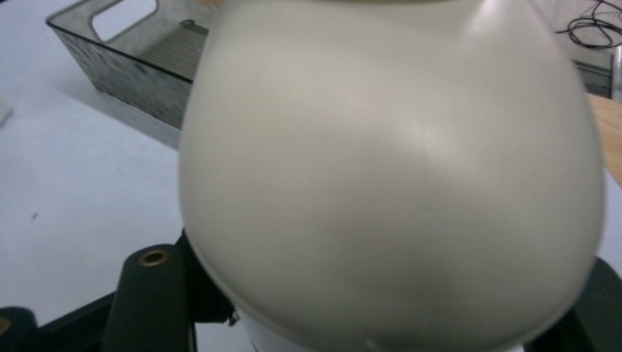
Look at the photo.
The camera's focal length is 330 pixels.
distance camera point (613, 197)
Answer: 26.9 cm
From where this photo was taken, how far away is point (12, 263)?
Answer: 24.1 cm
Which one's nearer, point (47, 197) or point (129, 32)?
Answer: point (47, 197)
